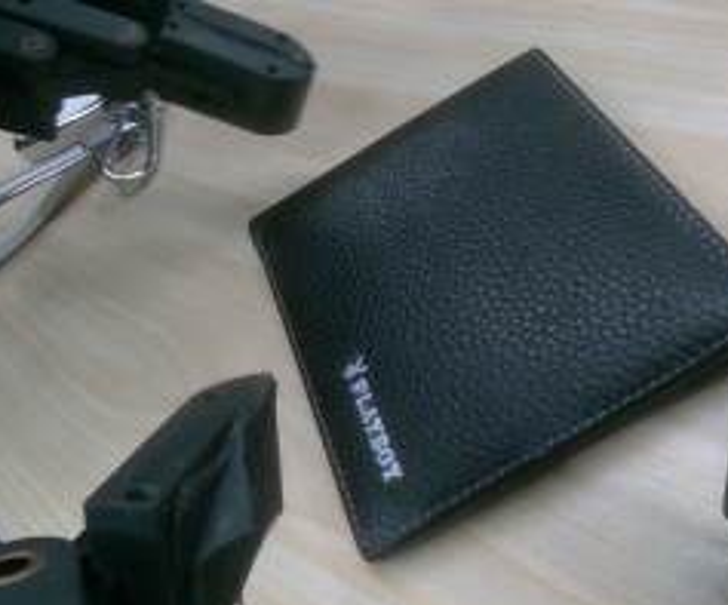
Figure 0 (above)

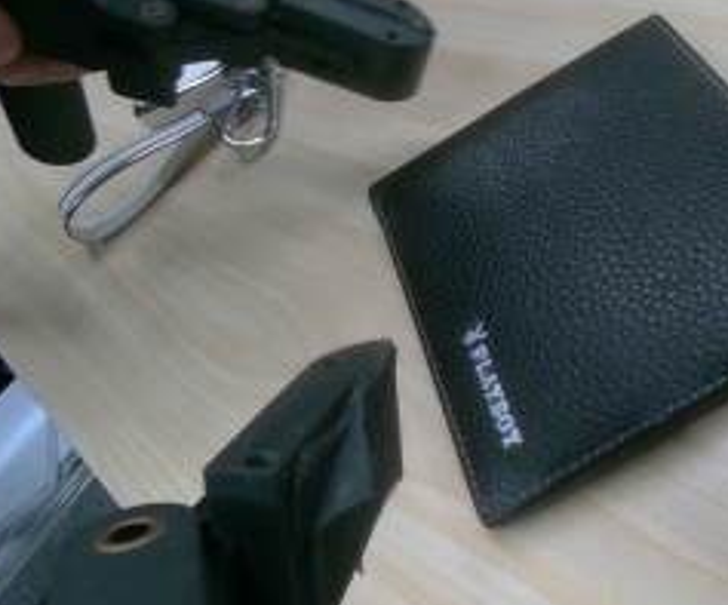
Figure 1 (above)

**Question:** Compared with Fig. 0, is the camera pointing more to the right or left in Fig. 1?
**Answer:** left

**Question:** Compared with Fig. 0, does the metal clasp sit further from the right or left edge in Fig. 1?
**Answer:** left

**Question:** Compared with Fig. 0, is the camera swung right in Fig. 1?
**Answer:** no

